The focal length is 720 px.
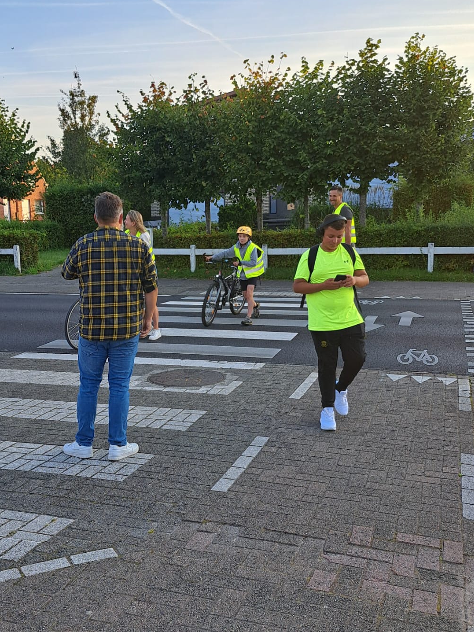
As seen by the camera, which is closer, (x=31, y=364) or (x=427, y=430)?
(x=427, y=430)

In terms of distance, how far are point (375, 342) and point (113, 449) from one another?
6183 millimetres

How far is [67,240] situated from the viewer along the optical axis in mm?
34009

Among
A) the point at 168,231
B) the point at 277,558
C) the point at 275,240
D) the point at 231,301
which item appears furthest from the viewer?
the point at 168,231

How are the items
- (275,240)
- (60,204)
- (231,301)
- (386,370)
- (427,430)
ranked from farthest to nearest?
(60,204), (275,240), (231,301), (386,370), (427,430)

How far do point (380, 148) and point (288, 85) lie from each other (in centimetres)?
392

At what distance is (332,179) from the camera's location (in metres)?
22.2

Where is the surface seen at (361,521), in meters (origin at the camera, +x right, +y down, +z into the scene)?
(0.78, 1.28, 4.53)

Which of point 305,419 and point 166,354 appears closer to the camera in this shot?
point 305,419

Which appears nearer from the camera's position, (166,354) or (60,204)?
(166,354)

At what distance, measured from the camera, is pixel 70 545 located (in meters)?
4.19

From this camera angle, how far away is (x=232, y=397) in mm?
7642

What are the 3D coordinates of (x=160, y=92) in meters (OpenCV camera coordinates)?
(-2.74, -7.97, 25.75)

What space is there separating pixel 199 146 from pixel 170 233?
4.18 metres

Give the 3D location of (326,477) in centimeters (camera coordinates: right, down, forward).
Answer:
(65, 118, 527)

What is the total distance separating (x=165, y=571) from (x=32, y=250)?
2203 cm

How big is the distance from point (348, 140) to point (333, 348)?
52.8 feet

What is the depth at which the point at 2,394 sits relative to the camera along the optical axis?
7.93 meters

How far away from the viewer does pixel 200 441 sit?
20.2 feet

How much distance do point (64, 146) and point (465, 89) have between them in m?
29.8

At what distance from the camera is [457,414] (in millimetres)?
7051

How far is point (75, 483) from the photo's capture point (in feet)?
17.0

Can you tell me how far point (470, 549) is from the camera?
4226mm
